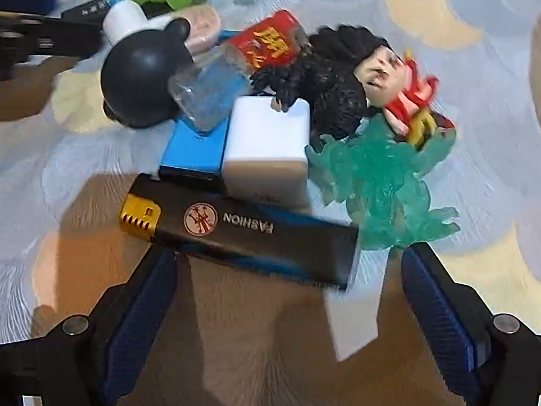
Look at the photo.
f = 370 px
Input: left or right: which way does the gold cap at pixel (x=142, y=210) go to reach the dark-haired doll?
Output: right
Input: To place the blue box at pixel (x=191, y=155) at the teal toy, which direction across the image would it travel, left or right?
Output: right
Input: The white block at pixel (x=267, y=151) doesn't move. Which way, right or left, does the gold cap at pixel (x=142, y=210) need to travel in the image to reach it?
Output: right
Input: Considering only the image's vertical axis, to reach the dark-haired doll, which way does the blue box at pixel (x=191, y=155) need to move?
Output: up
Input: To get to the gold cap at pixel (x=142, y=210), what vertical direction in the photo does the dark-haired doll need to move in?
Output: down
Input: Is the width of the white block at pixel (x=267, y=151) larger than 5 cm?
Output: No
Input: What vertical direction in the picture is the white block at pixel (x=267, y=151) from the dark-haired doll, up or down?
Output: down
